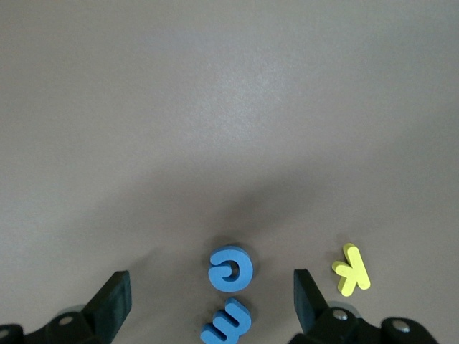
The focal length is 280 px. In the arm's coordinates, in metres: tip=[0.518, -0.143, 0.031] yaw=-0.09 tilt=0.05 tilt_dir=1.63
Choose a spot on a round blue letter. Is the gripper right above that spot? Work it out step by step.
Round blue letter: pixel (231, 268)
Where the gripper would land: (215, 256)
Gap right in the picture ≈ 0.010 m
Gap up in the picture ≈ -0.011 m
Picture right, in the arm's axes = (cos(yaw), sin(yaw)) = (cos(-0.09), sin(-0.09)) = (0.996, -0.090)
Picture up, in the arm's axes = (-sin(yaw), cos(yaw)) = (0.090, 0.996)
Move = gap right × picture right + gap up × picture up = 0.010 × (0.996, -0.090) + (-0.011) × (0.090, 0.996) = (0.009, -0.012) m
Target = tip + move = (0.518, -0.143) + (0.009, -0.012) = (0.527, -0.155) m
Length of the move = √(0.009² + (-0.012)²) = 0.015 m
Lined up (within 0.02 m)? 0.015 < 0.02, so yes
